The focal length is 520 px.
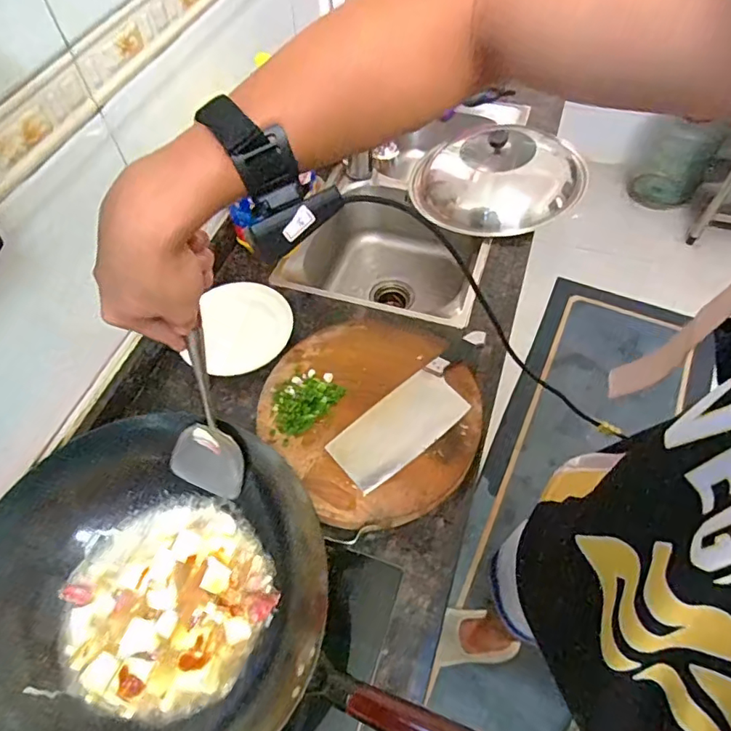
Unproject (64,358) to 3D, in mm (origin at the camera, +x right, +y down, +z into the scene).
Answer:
(-453, -10, 776)

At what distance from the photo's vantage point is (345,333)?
0.899m

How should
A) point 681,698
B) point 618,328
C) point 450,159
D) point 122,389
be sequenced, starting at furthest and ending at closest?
point 618,328 > point 450,159 > point 122,389 > point 681,698

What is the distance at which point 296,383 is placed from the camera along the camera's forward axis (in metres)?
0.823

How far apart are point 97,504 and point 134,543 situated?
6.7 cm

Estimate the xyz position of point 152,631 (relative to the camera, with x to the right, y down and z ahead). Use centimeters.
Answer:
(-24.2, 30.2, 58.7)

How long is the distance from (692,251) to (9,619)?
2.448 m

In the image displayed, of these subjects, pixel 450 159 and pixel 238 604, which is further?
pixel 450 159

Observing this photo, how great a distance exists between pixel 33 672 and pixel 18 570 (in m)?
0.109

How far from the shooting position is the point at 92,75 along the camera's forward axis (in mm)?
665

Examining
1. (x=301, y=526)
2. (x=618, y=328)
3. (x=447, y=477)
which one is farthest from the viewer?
(x=618, y=328)

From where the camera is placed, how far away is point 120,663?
0.569 m

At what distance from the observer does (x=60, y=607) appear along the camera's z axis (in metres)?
0.599

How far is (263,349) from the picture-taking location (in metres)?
0.882

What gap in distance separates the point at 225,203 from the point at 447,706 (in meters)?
1.340

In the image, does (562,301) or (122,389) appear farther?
(562,301)

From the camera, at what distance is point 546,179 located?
1.130 m

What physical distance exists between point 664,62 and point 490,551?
1.437 metres

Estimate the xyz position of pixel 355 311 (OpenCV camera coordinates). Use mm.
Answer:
(-18, -101, 964)

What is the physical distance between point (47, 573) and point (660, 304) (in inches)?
84.54

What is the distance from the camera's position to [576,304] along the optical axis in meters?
2.023

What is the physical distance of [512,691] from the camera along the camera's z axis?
4.247ft

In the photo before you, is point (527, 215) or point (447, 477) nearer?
point (447, 477)
